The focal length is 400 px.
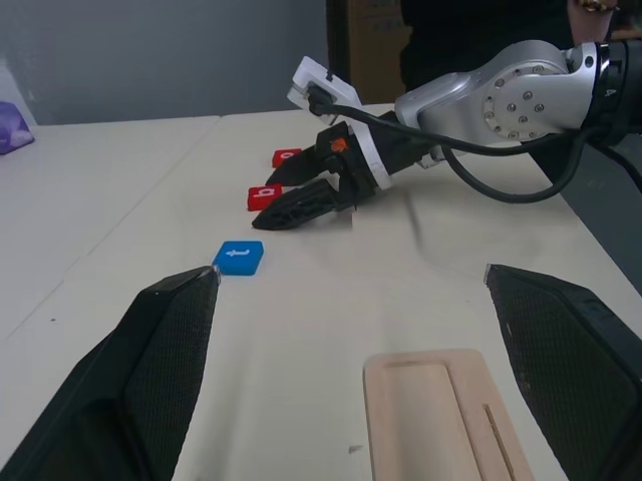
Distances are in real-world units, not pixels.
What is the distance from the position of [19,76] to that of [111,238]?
68.6 centimetres

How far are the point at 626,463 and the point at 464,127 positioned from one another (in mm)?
273

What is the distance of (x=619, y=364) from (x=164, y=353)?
0.245 feet

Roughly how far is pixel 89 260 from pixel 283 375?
9.10 inches

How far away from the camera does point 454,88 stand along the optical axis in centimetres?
29.4

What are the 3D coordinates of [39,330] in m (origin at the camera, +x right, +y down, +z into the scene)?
(-0.205, 0.063, 0.281)

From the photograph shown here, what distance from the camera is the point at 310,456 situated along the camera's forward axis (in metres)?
0.19

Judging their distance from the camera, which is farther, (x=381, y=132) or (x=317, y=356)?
(x=381, y=132)

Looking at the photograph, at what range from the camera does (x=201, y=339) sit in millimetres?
90

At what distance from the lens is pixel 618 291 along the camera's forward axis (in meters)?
0.26

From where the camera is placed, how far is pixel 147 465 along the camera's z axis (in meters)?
0.06

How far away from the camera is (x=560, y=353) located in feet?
0.24

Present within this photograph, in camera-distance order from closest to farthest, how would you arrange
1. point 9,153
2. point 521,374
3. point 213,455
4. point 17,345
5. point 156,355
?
point 156,355 → point 521,374 → point 213,455 → point 17,345 → point 9,153

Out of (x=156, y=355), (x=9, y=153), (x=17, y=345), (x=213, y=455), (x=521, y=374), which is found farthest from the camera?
(x=9, y=153)

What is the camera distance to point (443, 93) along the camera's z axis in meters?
0.30

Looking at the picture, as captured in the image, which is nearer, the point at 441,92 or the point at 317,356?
the point at 317,356

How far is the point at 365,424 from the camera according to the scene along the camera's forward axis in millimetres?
199

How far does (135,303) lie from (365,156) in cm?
26.2

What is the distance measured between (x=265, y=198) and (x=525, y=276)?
309 millimetres

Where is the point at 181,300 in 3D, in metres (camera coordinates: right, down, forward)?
(-0.028, 0.012, 0.079)

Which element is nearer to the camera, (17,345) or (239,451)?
(239,451)

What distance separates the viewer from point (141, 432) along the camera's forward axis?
0.06 meters

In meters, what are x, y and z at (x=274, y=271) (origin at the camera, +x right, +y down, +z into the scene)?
(-0.038, 0.022, 0.309)
